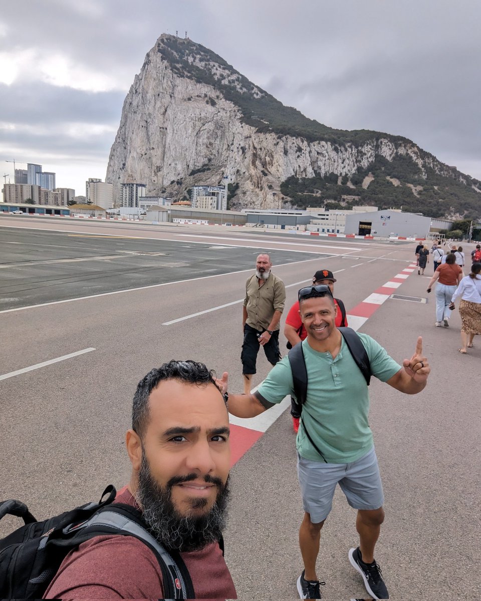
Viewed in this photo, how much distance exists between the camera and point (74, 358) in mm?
6180

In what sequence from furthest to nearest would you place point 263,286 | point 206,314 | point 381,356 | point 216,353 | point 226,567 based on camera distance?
point 206,314 > point 216,353 > point 263,286 > point 381,356 > point 226,567

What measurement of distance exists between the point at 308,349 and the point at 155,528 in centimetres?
160

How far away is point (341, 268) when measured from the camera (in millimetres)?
22109

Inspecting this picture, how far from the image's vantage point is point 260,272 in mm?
5305

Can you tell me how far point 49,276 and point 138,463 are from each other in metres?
13.9

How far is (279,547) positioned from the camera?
8.82 feet

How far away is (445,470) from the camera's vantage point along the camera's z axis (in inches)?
147

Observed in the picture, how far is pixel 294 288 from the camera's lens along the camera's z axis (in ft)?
46.5

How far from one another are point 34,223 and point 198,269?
3766 cm

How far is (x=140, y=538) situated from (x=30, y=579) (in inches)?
11.2

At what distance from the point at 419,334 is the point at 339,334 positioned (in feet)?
24.1

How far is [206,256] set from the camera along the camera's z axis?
939 inches

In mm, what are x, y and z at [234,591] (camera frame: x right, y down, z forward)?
(-19, 890, 1194)

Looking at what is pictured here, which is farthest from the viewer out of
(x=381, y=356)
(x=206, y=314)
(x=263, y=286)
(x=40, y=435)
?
(x=206, y=314)

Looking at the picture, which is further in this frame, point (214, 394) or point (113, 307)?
point (113, 307)

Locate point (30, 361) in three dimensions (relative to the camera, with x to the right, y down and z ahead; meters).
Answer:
(-3.21, 0.93, 5.96)

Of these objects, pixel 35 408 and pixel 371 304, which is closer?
pixel 35 408

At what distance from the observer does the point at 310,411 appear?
249 centimetres

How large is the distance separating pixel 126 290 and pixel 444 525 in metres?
10.5

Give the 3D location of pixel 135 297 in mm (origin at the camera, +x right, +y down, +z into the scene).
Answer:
(-2979, -78, 11023)

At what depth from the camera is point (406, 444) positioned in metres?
4.19
